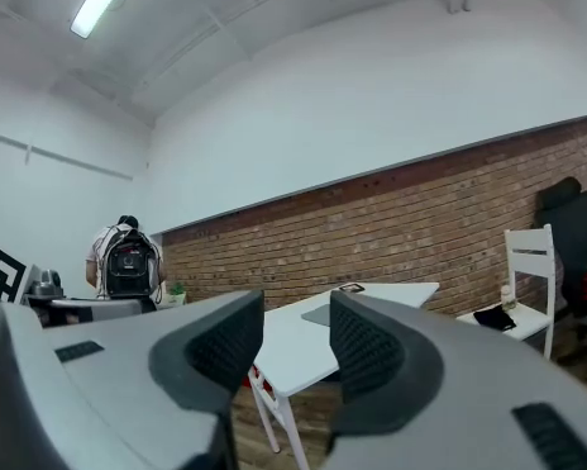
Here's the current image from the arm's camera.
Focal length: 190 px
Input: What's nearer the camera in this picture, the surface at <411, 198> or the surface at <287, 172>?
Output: The surface at <411, 198>
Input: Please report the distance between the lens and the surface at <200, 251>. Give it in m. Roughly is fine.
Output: 1.8 m
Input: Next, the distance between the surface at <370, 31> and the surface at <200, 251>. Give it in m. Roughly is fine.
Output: 2.6 m
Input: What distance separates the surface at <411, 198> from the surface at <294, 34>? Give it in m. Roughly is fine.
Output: 2.0 m
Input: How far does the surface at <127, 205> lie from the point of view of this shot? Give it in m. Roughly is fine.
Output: 1.8 m
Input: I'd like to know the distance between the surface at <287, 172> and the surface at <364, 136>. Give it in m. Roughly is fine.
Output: 0.6 m
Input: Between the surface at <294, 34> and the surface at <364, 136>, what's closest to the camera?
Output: The surface at <364, 136>
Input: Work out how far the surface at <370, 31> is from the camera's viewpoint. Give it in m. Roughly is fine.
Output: 1.0 m
